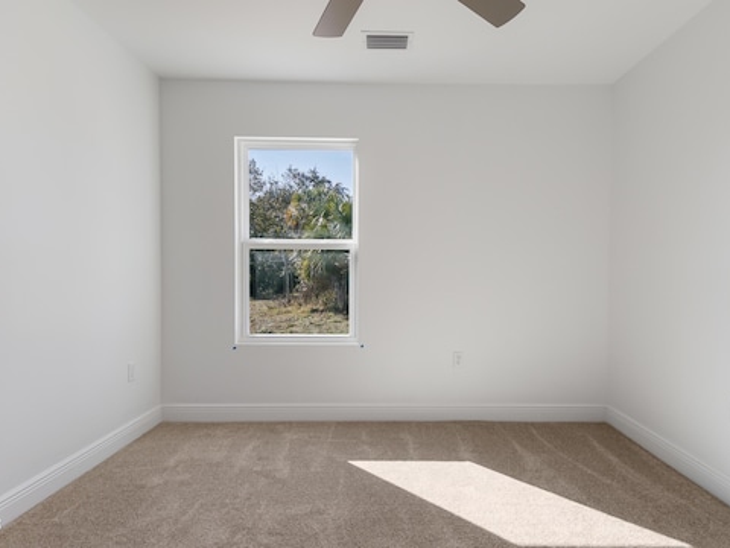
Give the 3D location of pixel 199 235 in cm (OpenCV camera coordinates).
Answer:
(-116, -28, 347)

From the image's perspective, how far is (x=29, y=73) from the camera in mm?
2254

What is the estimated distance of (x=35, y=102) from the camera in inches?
90.0

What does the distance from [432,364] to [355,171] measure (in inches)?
59.8

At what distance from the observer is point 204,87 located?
3450 millimetres

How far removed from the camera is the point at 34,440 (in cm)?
229

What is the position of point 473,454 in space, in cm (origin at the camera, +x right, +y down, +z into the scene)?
(65, 108, 281)

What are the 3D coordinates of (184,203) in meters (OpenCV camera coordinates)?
(-1.27, -0.50, 3.48)

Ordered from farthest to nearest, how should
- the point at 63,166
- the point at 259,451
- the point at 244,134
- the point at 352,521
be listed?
the point at 244,134 → the point at 259,451 → the point at 63,166 → the point at 352,521

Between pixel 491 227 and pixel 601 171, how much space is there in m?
0.90

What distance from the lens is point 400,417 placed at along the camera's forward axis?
11.3ft

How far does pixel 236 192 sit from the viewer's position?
3501mm

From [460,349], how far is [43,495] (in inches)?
98.6

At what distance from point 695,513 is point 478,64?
2.74 m

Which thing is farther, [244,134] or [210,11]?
[244,134]

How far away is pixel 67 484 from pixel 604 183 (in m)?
3.76

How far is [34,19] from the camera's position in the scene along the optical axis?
2281 millimetres

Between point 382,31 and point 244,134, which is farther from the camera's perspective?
point 244,134

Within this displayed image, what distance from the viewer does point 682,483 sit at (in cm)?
236

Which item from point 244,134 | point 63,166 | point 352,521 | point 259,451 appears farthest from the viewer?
point 244,134

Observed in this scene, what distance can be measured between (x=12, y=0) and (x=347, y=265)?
2.27m

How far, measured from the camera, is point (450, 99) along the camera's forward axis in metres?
3.40

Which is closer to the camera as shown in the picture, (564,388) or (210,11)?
(210,11)
